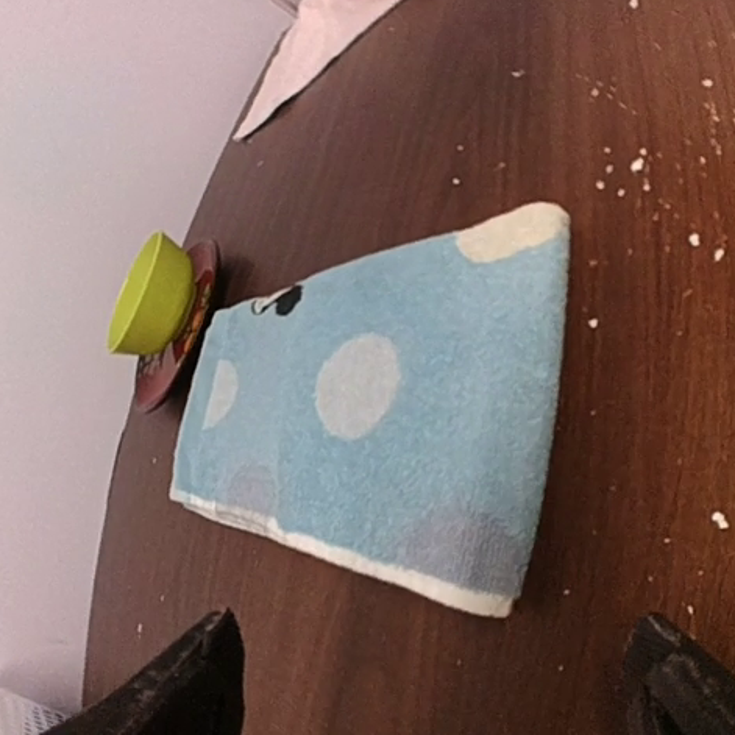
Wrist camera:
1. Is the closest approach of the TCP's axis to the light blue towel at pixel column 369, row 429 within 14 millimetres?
No
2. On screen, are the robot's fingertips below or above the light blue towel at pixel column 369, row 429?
In the 2D image, the robot's fingertips are below the light blue towel at pixel column 369, row 429.
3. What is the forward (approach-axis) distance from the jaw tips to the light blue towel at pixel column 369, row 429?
10.3 centimetres more.
